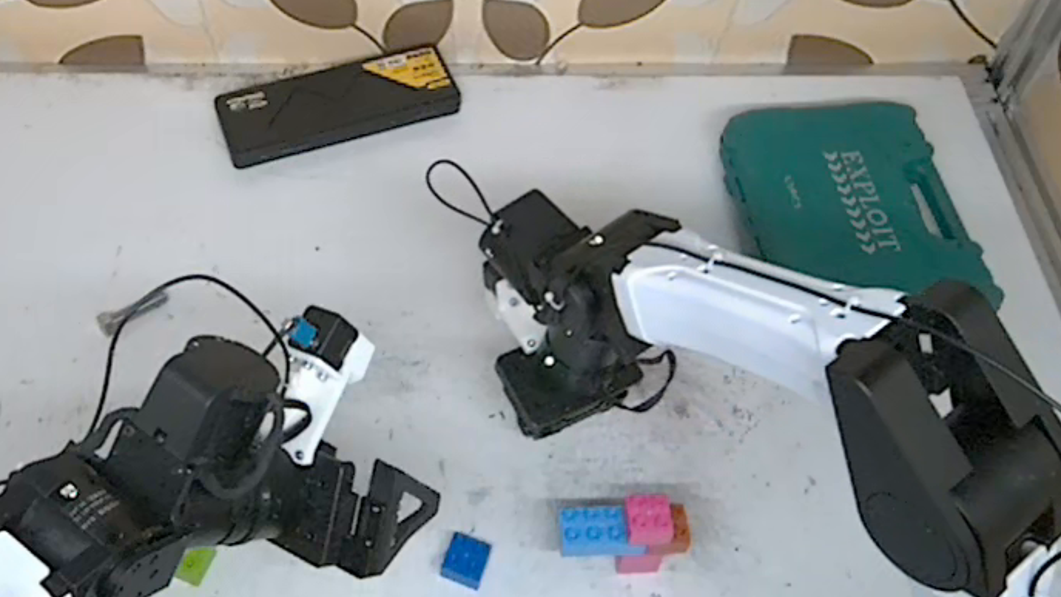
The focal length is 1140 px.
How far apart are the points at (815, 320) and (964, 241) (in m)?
0.547
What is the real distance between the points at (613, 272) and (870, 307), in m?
0.166
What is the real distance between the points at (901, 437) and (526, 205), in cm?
34.0
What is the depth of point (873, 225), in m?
1.035
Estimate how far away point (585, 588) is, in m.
0.882
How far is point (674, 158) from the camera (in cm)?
113.9
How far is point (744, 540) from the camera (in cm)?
90.5
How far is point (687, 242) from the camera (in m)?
0.700
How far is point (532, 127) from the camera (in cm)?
117.5
